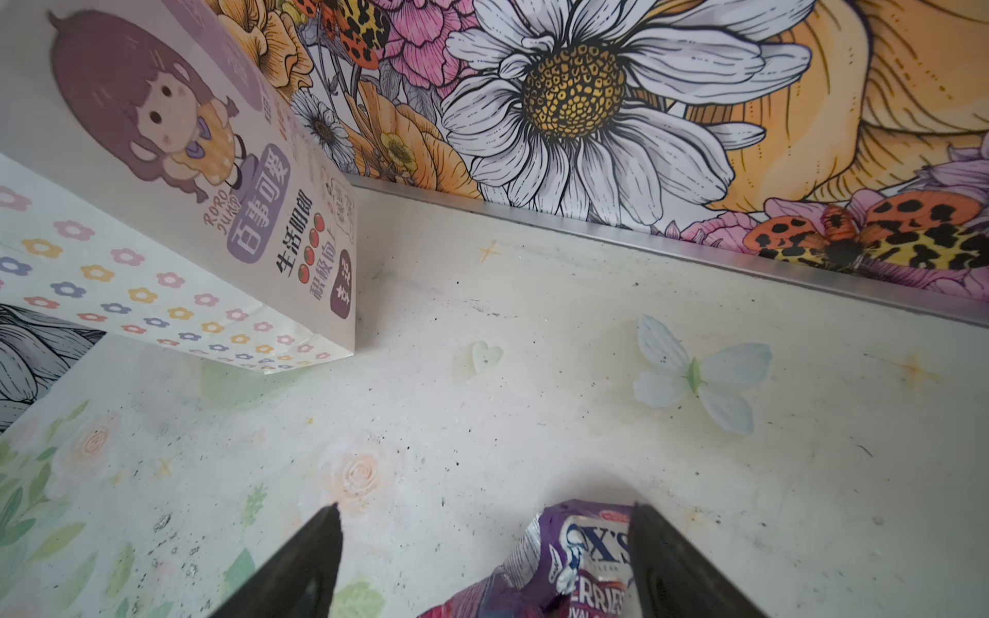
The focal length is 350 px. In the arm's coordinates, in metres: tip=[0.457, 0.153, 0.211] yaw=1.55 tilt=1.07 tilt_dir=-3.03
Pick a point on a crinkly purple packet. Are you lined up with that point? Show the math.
Crinkly purple packet: at (566, 556)
Spot straight below the gripper: (544, 554)
Offset right in the image ≈ 0.016 m
Offset up in the image ≈ -0.002 m
Image right, in the arm's axes = (cos(yaw), sin(yaw)) = (cos(1.55), sin(1.55)) = (0.021, 1.000)
Image up, in the arm's axes = (-sin(yaw), cos(yaw)) = (-1.000, 0.021)
Move = offset right · image right + offset up · image up = 0.016 · (0.021, 1.000) + (-0.002) · (-1.000, 0.021) = (0.002, 0.016) m
Target = tip + move = (0.457, 0.153) + (0.002, 0.016) = (0.459, 0.169) m
Distance to move = √(0.002² + 0.016²) = 0.016 m
Lined up (within 0.02 m)? 0.016 < 0.02, so yes
